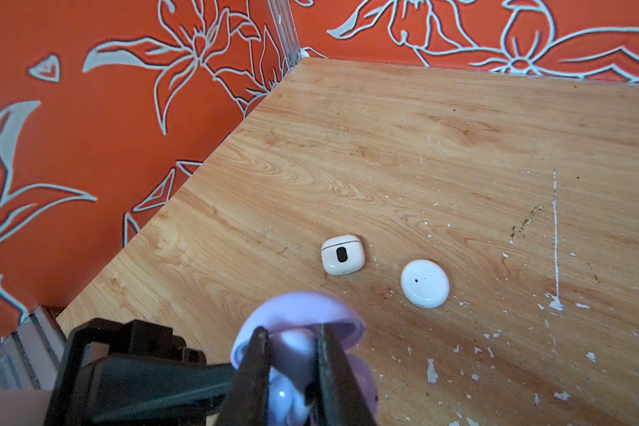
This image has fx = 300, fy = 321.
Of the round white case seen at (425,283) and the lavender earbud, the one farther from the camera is the round white case.
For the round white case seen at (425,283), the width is 5 cm.
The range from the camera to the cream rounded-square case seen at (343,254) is 37 cm.
